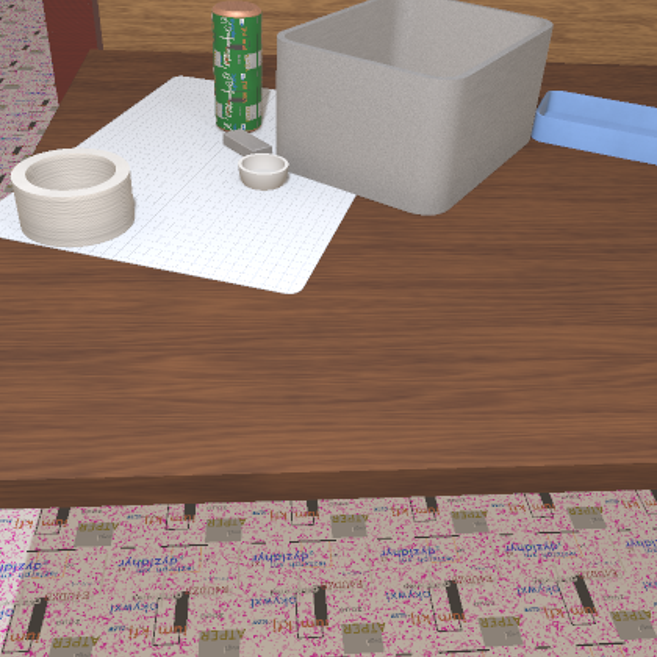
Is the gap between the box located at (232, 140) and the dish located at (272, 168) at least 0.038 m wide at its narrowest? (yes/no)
no
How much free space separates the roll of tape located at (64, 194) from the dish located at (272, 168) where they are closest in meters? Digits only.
0.113
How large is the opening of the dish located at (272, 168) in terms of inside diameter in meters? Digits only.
0.043
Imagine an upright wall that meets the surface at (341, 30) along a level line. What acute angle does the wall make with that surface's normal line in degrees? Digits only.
90
